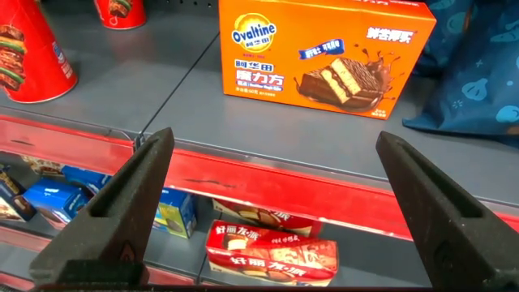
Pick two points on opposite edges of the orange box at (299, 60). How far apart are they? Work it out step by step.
True span ≈ 17.9 cm
Opposite edges: (221, 60), (417, 60)
Span in pixels = 417 - 221 = 196 px
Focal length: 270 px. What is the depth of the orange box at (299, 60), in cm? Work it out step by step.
Depth = focal length · true span / span in pixels = 270 · 17.9 / 196 = 24.7 cm
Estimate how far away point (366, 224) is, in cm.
24.2
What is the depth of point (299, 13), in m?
0.221
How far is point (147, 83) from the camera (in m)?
0.315
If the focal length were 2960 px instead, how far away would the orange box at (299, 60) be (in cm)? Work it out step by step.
Depth = focal length · true span / span in pixels = 2960 · 17.9 / 196 = 270.3 cm
